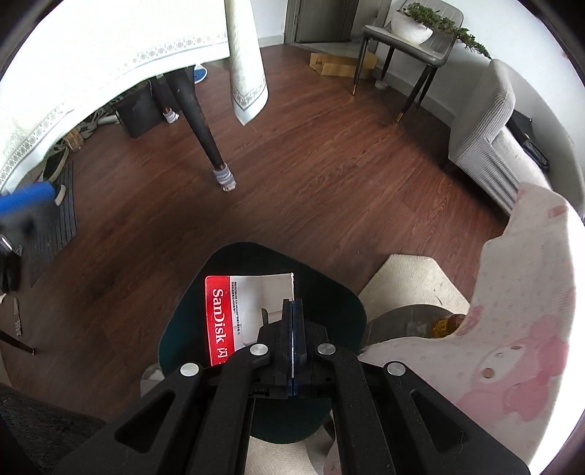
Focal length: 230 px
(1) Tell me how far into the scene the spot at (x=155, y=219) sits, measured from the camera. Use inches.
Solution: About 23.6 in
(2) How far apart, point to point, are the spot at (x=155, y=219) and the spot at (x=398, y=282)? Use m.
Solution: About 0.740 m
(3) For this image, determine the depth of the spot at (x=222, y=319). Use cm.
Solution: About 13.6 cm
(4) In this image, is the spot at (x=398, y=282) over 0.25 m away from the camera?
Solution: Yes
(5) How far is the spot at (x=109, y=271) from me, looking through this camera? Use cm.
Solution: About 51.7 cm
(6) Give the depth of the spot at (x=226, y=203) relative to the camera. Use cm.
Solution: About 63.9 cm
